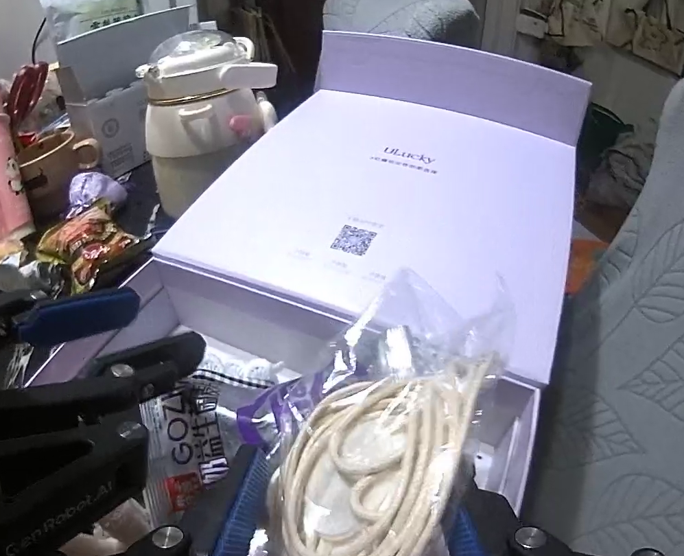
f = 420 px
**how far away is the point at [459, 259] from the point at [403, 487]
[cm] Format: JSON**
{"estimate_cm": 13.8}

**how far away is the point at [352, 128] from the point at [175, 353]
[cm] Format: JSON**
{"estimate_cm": 22.0}

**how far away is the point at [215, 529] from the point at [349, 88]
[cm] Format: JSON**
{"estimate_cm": 34.8}

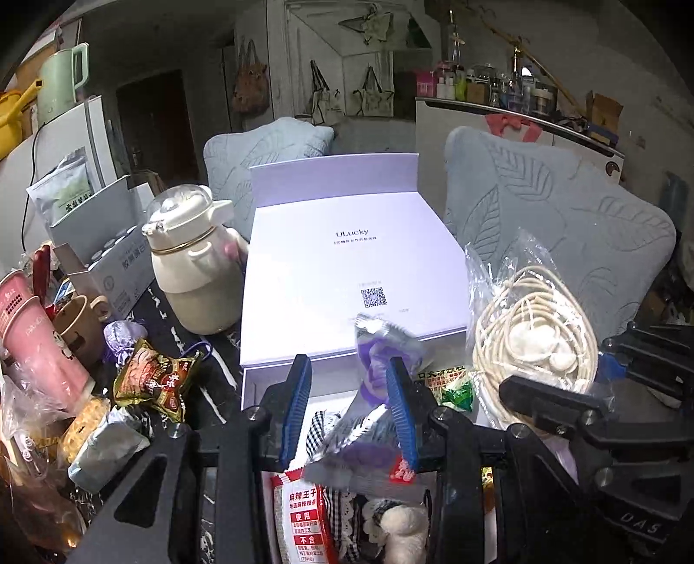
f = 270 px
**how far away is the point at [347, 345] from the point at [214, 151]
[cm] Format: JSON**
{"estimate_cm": 58.7}

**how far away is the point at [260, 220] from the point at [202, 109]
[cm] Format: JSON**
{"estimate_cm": 330.3}

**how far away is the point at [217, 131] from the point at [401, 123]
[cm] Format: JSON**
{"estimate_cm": 208.0}

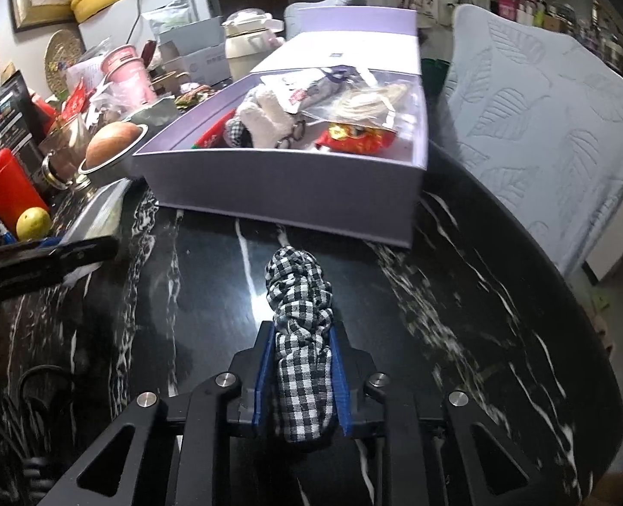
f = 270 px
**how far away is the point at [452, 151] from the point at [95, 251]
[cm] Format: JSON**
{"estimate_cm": 53.9}

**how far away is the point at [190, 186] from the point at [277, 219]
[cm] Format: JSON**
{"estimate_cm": 7.4}

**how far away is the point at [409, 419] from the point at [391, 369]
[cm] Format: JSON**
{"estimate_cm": 5.9}

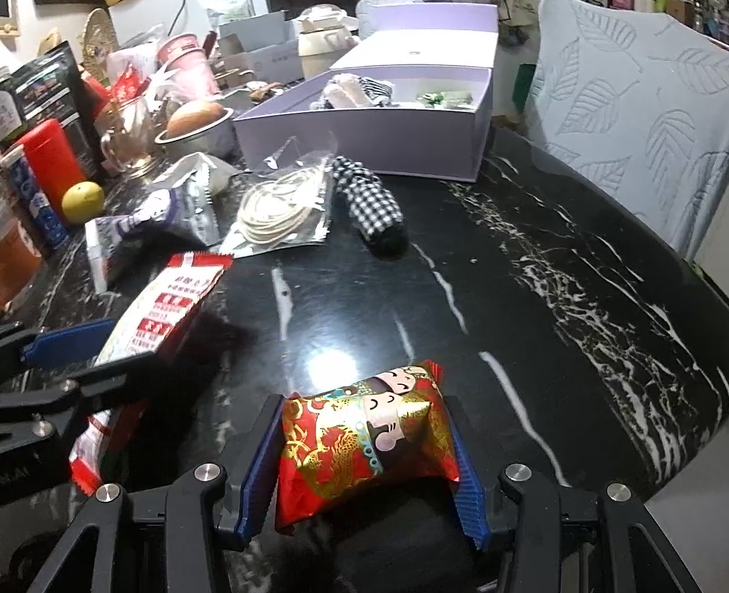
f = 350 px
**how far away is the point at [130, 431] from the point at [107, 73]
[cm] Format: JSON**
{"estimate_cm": 80.2}

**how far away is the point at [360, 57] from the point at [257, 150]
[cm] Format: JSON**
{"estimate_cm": 25.9}

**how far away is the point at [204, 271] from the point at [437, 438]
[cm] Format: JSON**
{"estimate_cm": 13.6}

